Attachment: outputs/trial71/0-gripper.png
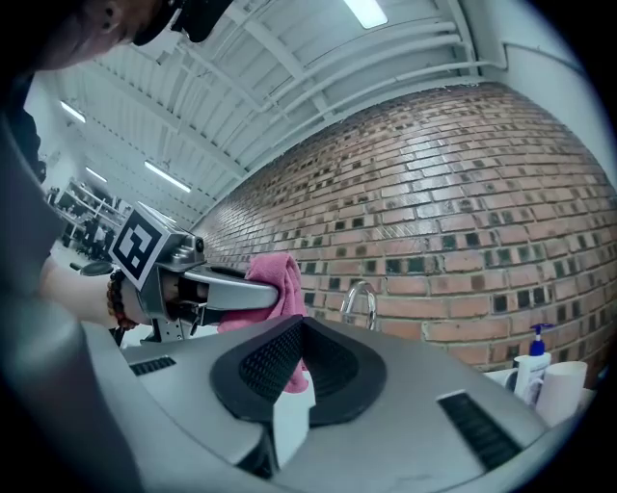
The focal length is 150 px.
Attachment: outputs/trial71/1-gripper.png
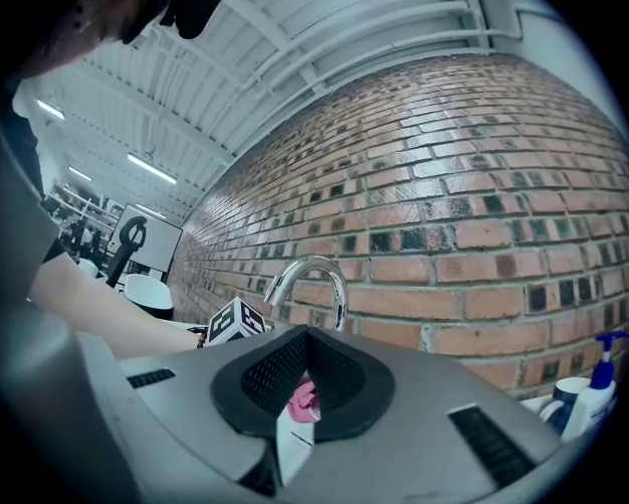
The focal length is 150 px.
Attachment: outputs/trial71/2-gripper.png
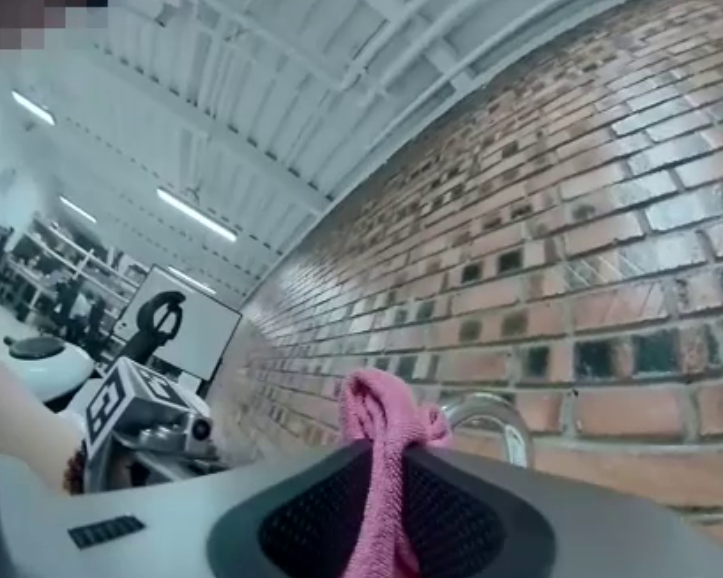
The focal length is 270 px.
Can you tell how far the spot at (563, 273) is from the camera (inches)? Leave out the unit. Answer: 12.4
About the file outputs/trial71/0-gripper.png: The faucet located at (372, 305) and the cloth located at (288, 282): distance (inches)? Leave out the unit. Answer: 10.5
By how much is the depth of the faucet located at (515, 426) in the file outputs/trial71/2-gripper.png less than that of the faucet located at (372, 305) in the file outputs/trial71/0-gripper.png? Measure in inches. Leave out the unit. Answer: 6.0
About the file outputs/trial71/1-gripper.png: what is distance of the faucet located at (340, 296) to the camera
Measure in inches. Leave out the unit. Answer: 9.2
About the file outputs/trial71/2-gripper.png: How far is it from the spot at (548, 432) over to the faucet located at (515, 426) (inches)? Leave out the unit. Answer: 4.4
